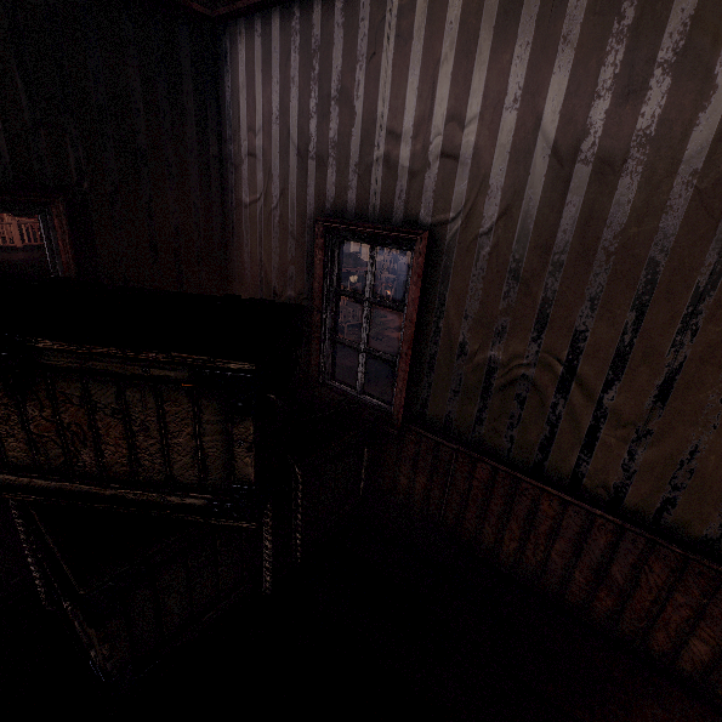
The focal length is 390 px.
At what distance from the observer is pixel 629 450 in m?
2.18

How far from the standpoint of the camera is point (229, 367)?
1.59 m

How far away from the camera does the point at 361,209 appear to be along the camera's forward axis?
294cm

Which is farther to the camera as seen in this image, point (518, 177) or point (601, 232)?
point (518, 177)

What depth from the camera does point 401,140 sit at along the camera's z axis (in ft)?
8.55

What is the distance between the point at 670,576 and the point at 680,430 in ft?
2.87

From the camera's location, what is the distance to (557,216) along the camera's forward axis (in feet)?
7.00

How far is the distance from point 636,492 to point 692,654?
975mm

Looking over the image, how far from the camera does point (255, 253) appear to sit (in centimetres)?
386

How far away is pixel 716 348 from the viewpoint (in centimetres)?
185

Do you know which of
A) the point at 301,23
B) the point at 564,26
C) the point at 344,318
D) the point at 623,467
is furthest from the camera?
the point at 344,318

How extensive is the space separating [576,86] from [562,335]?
127 cm

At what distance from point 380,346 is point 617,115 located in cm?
2018

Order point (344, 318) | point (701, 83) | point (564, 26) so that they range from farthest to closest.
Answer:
point (344, 318) → point (564, 26) → point (701, 83)

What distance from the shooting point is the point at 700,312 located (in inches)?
72.9

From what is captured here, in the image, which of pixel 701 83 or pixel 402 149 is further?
pixel 402 149

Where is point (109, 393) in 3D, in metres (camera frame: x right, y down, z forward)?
(-1.11, 0.14, 1.72)

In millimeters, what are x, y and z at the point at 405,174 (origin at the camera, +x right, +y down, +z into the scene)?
(305, -1267, 2641)

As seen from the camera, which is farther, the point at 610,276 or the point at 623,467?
the point at 623,467

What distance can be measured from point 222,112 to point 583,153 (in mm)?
3212

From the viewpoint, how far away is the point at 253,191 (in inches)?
144

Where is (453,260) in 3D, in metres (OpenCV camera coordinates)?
(0.61, -0.67, 2.57)

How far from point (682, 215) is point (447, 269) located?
48.3 inches
